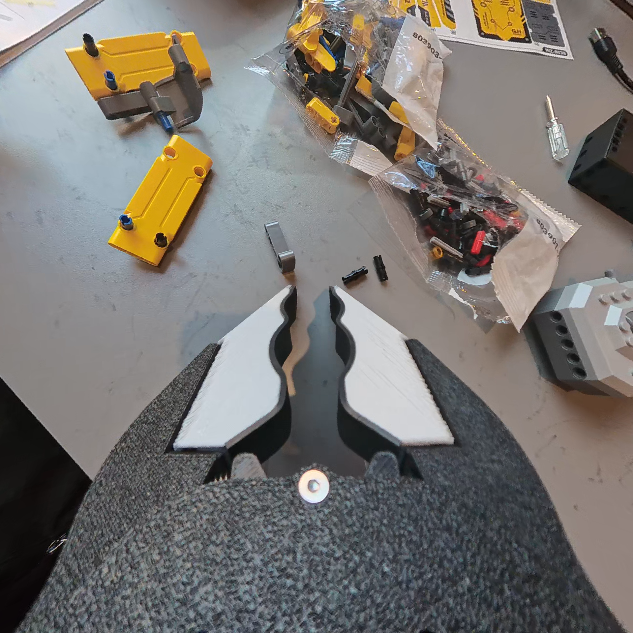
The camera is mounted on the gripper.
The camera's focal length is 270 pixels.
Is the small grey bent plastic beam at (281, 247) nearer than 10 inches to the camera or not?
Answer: yes
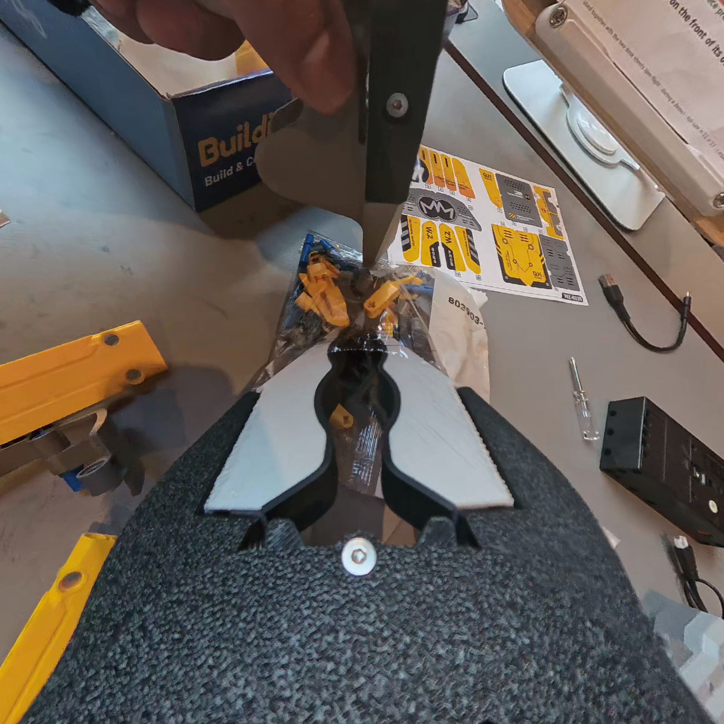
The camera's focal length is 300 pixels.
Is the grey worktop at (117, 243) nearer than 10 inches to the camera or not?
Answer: yes
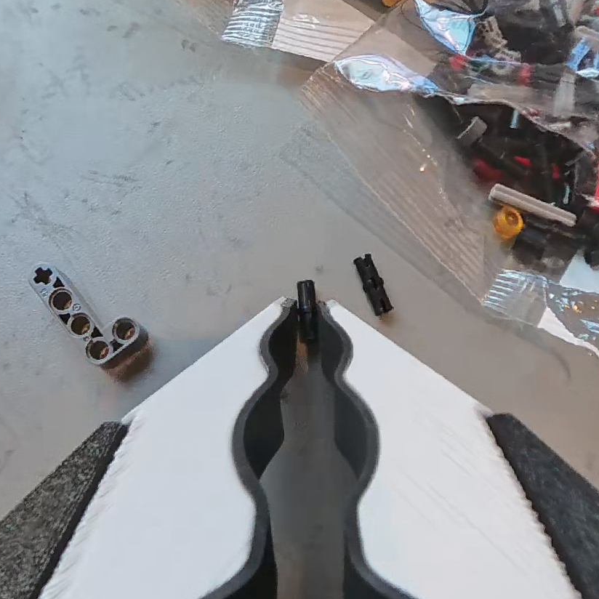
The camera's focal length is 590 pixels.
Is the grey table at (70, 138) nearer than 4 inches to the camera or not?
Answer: no
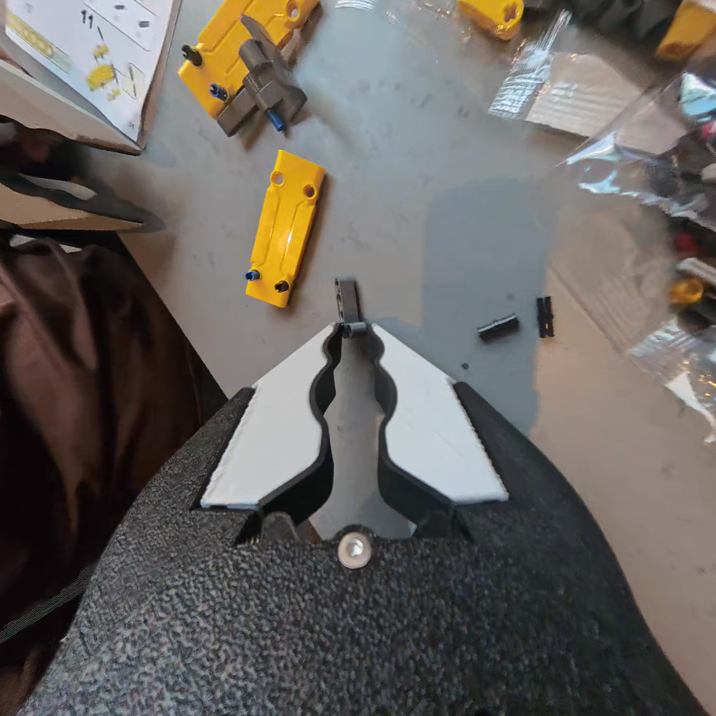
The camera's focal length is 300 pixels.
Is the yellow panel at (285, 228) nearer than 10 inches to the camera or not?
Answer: yes
